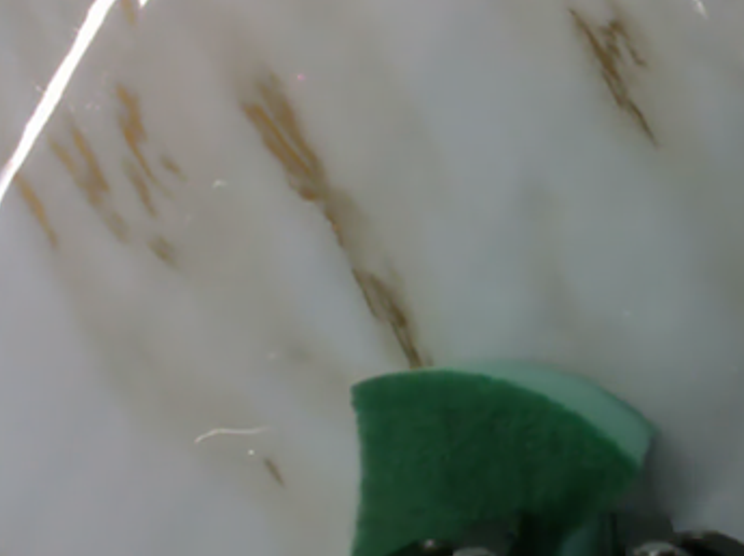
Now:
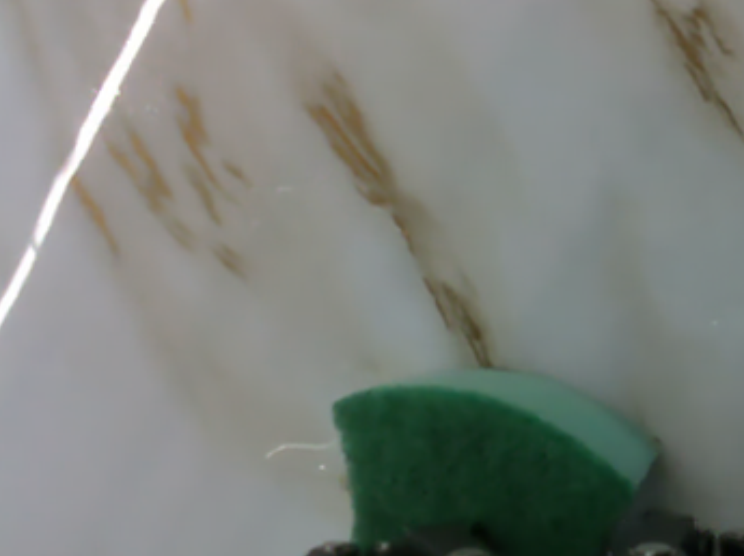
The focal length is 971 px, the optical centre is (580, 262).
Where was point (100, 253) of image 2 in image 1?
[39, 244]
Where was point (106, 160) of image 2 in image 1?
[48, 155]
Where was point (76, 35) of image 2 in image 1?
[21, 35]
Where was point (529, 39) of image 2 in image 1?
[456, 47]
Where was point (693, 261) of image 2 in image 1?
[607, 256]
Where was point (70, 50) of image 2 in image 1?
[15, 49]
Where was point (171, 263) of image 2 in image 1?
[109, 255]
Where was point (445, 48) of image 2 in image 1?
[376, 53]
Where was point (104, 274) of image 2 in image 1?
[43, 264]
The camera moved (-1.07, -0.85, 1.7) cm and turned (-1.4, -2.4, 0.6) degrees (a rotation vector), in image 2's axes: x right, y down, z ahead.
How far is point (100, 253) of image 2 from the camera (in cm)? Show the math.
Match in image 1: (39, 244)
Lens distortion: small
With the camera's turn undone = (39, 244) rotated by (1.4, 2.4, -0.6) degrees = (90, 226)
Shift in y = 226 − 253 = -27 px
Pixels from centre = 226 − 262 = -36 px
Depth = (focal length × move down − pixels from centre × move ahead) ÷ shift = (971 × (-0.85) − (-36) × 1.7) ÷ (-27) = (-825.35 − (-61.2)) ÷ (-27) = -764.15 ÷ (-27) = 28.3 cm
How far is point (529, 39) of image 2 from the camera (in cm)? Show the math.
Match in image 1: (456, 47)
Lens distortion: small
With the camera's turn undone = (456, 47) rotated by (1.4, 2.4, -0.6) degrees = (494, 24)
Shift in x = 494 − 529 = -35 px
Pixels from centre = 494 − 580 = -86 px
Depth = (focal length × move right − pixels from centre × move ahead) ÷ shift = (971 × (-1.07) − (-86) × 1.7) ÷ (-35) = (-1038.97 − (-146.2)) ÷ (-35) = -892.77 ÷ (-35) = 25.5 cm
